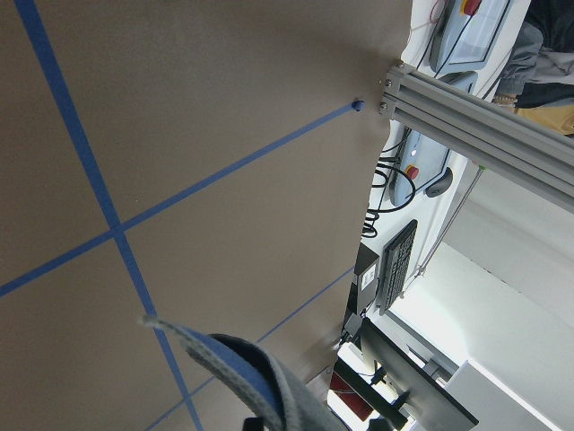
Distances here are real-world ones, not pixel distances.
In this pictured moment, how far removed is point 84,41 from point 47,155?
8.4 centimetres

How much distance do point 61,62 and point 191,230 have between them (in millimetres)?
215

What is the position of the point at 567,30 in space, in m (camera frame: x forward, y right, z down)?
(1.108, 0.749, -0.500)

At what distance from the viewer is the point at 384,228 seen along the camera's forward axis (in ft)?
3.750

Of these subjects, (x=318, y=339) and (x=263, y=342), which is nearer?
(x=263, y=342)

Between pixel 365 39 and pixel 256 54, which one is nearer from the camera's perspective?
pixel 256 54

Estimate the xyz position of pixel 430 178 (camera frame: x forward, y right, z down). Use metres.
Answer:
(1.090, 0.372, -0.103)

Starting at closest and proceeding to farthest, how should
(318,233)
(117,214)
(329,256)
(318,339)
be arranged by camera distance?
(117,214) → (318,233) → (329,256) → (318,339)

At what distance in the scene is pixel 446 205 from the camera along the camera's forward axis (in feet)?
4.766

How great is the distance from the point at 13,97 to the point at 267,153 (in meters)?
0.252

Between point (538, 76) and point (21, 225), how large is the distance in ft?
4.279

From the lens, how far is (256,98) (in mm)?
404

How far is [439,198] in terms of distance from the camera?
1346mm

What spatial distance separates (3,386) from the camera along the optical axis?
38.3cm

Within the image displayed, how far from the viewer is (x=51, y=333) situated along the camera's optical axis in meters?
0.389

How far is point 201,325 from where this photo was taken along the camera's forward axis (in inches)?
22.35

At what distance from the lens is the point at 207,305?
551 millimetres

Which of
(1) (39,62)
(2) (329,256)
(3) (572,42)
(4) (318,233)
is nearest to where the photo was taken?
(1) (39,62)

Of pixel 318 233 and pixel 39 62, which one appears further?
pixel 318 233

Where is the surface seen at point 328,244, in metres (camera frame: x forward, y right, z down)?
(0.711, 0.070, 0.046)

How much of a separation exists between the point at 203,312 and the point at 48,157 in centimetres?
31.4

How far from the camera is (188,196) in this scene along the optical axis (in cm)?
41.4

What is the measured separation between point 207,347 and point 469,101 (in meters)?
0.432
